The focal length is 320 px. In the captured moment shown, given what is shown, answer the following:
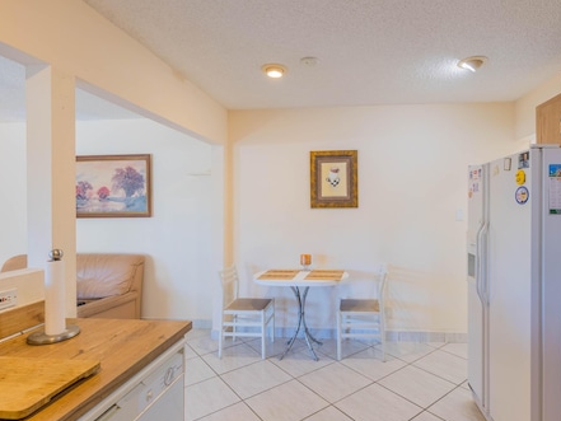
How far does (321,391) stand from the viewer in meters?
2.38

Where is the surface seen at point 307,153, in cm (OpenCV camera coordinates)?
(32, -62, 338)

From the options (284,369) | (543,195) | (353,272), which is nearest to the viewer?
(543,195)

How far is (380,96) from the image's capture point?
2.90 metres

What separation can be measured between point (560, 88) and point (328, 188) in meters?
2.13

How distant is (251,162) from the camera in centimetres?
354

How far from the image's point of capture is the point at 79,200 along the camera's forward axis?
3.95 m

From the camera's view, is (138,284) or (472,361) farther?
(138,284)

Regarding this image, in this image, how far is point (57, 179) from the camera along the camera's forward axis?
160 cm

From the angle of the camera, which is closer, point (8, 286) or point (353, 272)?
point (8, 286)

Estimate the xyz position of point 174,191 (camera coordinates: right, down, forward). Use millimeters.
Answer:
(-1155, -220, 3804)

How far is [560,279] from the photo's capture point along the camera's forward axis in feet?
4.34

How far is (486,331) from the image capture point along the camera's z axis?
5.95 feet

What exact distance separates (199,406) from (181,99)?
7.52 ft

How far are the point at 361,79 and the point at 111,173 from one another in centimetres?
297

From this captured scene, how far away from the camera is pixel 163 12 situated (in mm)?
1800

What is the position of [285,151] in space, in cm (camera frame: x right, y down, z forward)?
(9, -63, 344)

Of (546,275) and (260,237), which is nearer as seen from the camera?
(546,275)

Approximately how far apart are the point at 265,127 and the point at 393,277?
211cm

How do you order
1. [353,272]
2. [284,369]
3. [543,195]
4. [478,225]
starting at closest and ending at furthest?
1. [543,195]
2. [478,225]
3. [284,369]
4. [353,272]

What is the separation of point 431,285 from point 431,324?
16.1 inches

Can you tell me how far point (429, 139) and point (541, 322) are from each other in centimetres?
217

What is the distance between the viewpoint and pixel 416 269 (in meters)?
3.11
